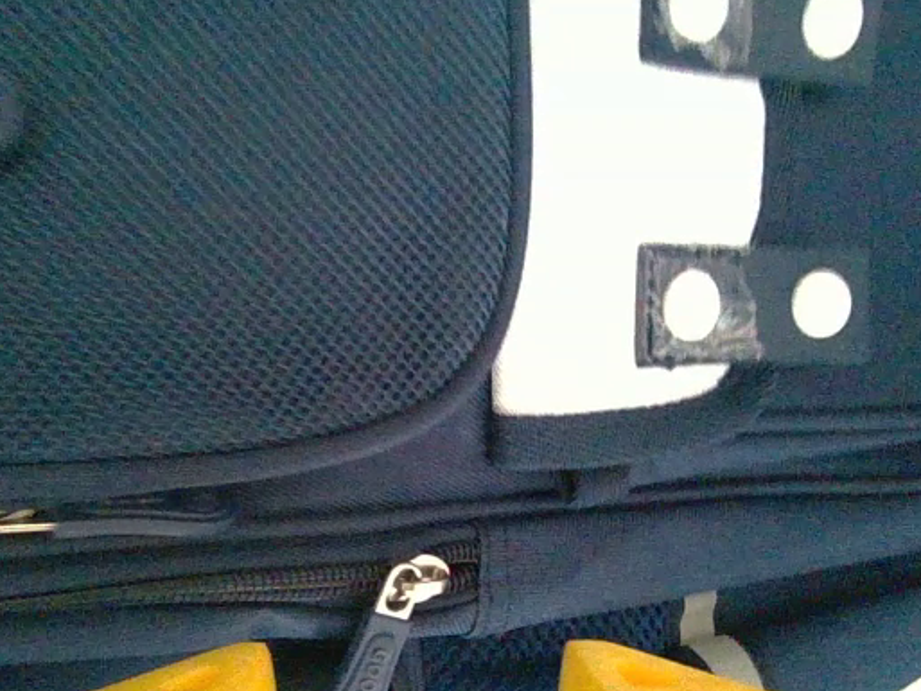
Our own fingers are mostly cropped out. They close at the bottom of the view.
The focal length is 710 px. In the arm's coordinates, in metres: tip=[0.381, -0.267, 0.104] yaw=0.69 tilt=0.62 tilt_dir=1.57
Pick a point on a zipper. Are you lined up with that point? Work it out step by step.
Zipper: pixel (157, 584)
Going straight down, the gripper lands at: (330, 610)
Error right in the picture ~ -0.030 m
Error up in the picture ~ 0.008 m
Picture right, in the arm's axes = (cos(yaw), sin(yaw)) = (cos(0.69), sin(0.69)) = (0.771, 0.637)
Picture up, in the arm's axes = (-sin(yaw), cos(yaw)) = (-0.637, 0.771)
Move = error right * picture right + error up * picture up = -0.030 * (0.771, 0.637) + 0.008 * (-0.637, 0.771) = (-0.028, -0.013) m
Goal = tip + move = (0.381, -0.267) + (-0.028, -0.013) = (0.353, -0.280) m
Distance to move = sqrt((-0.028)**2 + (-0.013)**2) = 0.031 m
Lined up (within 0.02 m)? 0.031 >= 0.02, so no
